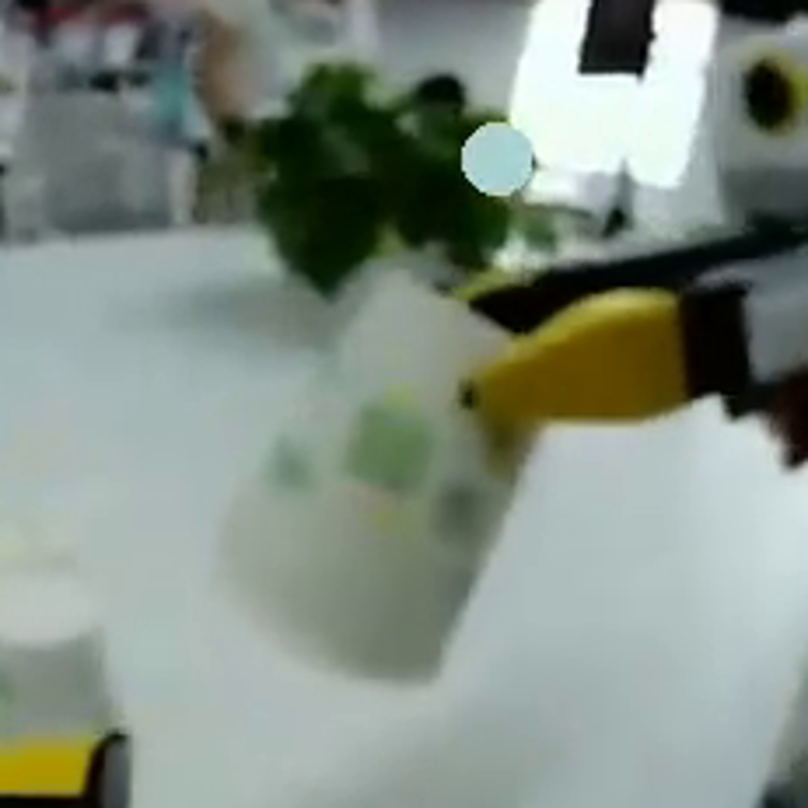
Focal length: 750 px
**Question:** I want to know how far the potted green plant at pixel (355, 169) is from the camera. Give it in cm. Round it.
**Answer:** 70 cm

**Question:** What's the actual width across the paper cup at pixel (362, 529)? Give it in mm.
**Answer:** 55 mm

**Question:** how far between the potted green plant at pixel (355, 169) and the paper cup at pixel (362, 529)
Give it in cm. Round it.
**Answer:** 61 cm

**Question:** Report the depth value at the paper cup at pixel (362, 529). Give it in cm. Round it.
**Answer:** 16 cm

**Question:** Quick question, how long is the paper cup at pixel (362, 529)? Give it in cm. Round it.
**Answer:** 8 cm

